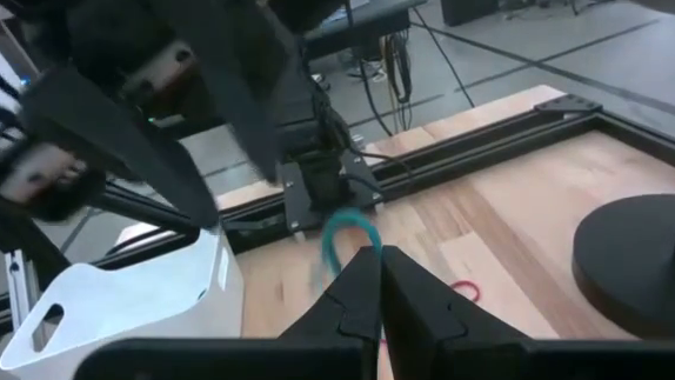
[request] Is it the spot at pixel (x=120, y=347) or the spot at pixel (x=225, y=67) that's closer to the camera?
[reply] For the spot at pixel (x=120, y=347) versus the spot at pixel (x=225, y=67), closer to the camera is the spot at pixel (x=120, y=347).
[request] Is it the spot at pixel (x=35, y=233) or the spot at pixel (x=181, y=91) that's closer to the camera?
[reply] For the spot at pixel (x=35, y=233) versus the spot at pixel (x=181, y=91), closer to the camera is the spot at pixel (x=181, y=91).
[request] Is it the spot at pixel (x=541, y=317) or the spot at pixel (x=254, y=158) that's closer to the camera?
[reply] For the spot at pixel (x=541, y=317) versus the spot at pixel (x=254, y=158), closer to the camera is the spot at pixel (x=254, y=158).
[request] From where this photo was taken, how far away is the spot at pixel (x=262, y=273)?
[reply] The range from the camera to the spot at pixel (x=262, y=273) is 45.4 centimetres.
